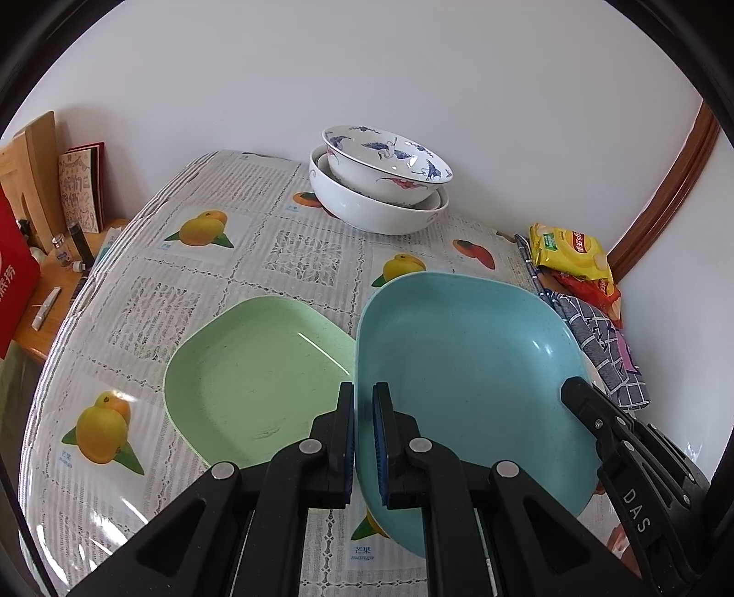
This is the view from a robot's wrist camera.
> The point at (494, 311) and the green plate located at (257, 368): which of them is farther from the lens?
The green plate located at (257, 368).
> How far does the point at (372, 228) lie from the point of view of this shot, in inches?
13.0 inches.
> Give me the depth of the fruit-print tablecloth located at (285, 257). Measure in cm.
29.1 centimetres.
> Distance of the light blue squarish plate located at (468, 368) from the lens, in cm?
15.3 centimetres.
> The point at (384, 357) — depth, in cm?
14.5 centimetres.
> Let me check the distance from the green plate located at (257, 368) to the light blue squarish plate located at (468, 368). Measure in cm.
15.2 centimetres.
